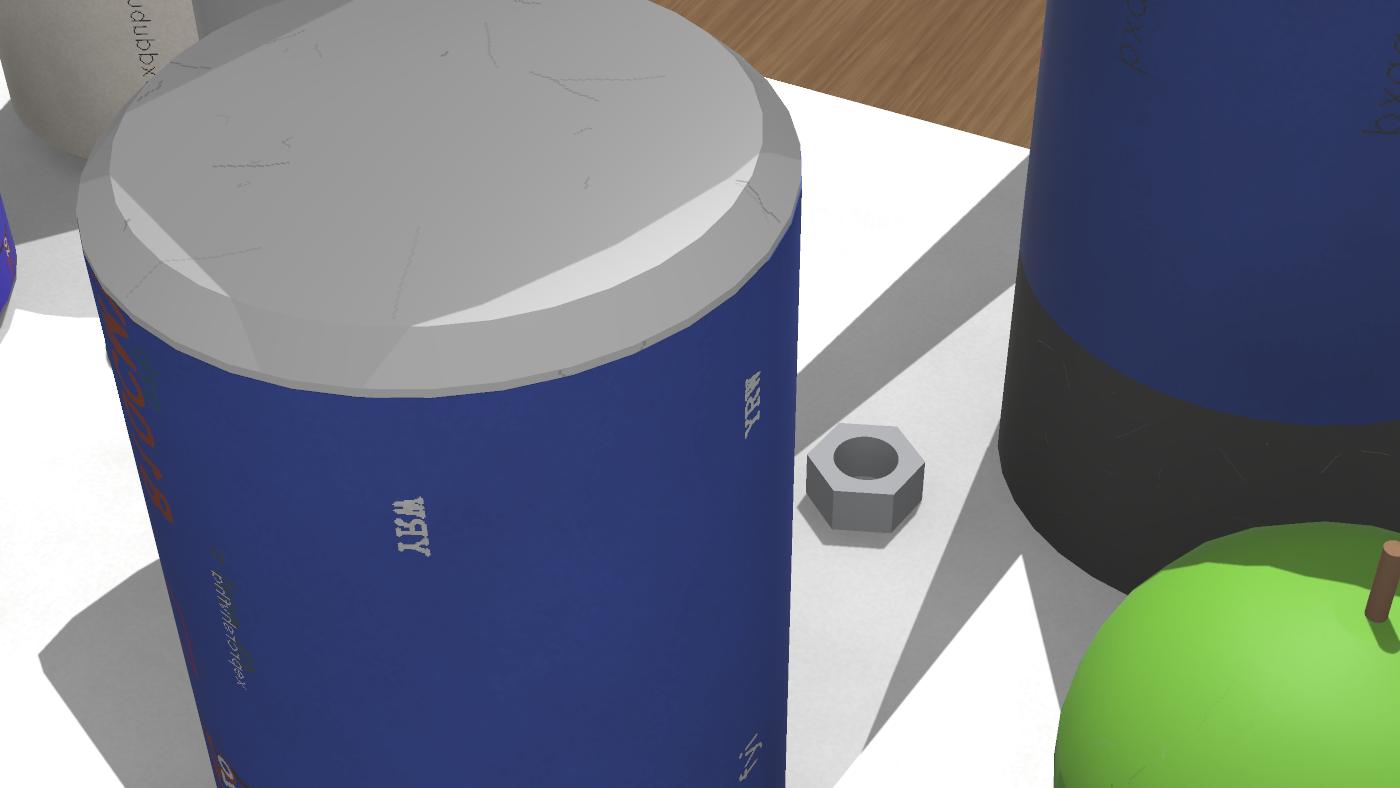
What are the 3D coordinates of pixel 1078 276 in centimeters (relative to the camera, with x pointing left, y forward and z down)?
(-5.3, 28.7, -1.6)

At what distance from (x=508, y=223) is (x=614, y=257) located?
12 mm

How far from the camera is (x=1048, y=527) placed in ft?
1.042

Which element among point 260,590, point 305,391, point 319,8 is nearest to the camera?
point 305,391

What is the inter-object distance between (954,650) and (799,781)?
3.4cm

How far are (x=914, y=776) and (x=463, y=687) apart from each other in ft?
0.312

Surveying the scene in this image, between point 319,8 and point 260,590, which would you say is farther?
point 319,8

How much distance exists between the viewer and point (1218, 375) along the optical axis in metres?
0.278

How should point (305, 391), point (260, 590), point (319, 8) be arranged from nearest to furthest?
point (305, 391), point (260, 590), point (319, 8)

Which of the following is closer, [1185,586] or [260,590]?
[260,590]

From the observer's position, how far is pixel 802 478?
0.331 meters

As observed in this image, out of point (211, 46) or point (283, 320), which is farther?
point (211, 46)

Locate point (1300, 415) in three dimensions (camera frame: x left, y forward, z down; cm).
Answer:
(-8.1, 27.8, 0.3)

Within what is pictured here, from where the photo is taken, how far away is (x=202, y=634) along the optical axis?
222mm

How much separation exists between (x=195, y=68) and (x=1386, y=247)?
147 mm

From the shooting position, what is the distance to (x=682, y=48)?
22.1 cm

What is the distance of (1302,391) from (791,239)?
0.101 meters

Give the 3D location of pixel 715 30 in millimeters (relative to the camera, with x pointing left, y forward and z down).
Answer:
(-13, 1724, -305)

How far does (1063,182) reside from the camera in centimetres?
28.4

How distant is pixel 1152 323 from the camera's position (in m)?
0.279

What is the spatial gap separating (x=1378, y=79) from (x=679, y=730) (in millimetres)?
113

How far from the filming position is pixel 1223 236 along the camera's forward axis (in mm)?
265

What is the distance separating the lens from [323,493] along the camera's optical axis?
0.634 feet
